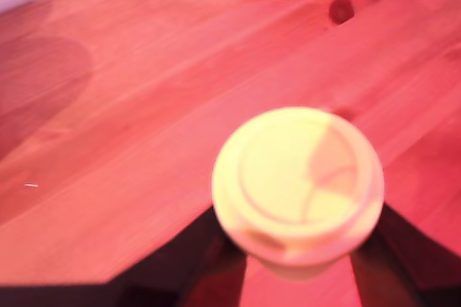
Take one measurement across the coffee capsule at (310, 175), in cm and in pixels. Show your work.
Real span ≈ 3.4 cm
Opposite edges: (239, 246), (357, 129)
Apparent span = √((357 - 239)² + (246 - 129)²) = 166 px
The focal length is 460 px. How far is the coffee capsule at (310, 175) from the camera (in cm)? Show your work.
Distance from the camera = focal length · real span / apparent span = 460 · 3.4 / 166 = 9.4 cm
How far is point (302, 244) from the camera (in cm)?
8.2
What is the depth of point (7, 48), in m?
0.455
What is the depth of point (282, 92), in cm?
41.0
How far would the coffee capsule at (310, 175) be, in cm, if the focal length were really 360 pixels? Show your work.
Distance from the camera = focal length · real span / apparent span = 360 · 3.4 / 166 = 7.4 cm
